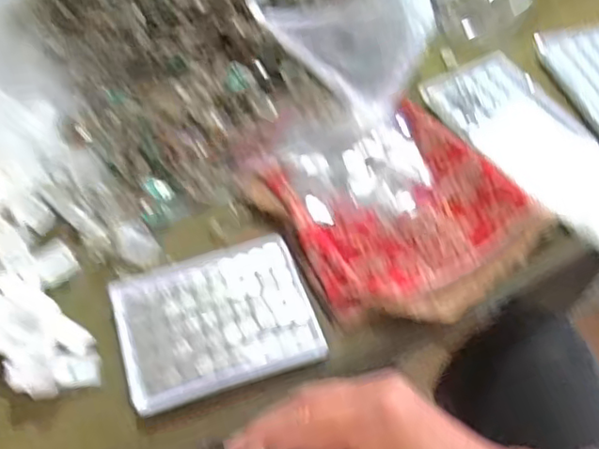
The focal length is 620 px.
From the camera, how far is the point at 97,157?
0.479 meters

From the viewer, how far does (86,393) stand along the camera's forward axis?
0.410 m

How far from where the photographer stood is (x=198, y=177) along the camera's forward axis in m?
0.493

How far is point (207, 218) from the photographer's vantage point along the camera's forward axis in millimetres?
480

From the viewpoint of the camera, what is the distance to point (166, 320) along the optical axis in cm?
42.5

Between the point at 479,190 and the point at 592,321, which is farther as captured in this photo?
the point at 592,321

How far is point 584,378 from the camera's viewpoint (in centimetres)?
47.8

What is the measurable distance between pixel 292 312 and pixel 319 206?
90 millimetres

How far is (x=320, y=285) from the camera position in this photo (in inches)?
17.49

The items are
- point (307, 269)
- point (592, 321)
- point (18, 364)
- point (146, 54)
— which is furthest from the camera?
point (592, 321)

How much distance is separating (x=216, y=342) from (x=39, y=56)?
0.288 meters

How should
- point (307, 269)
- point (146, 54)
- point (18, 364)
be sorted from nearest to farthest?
point (18, 364), point (307, 269), point (146, 54)

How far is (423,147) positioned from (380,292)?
138mm

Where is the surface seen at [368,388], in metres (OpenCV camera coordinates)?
(0.036, 0.087, 0.328)

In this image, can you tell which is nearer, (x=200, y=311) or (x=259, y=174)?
(x=200, y=311)

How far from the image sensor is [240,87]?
0.520 m

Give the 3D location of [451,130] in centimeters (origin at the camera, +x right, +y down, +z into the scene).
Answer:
(13.1, -8.1, 53.0)

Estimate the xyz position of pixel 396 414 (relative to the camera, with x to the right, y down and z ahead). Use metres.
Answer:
(0.048, 0.094, 0.304)

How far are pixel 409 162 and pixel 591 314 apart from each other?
725 mm

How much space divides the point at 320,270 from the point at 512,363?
193mm

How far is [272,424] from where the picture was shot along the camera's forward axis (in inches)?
12.38

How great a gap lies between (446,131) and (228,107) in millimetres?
182

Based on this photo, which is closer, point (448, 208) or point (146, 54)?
point (448, 208)
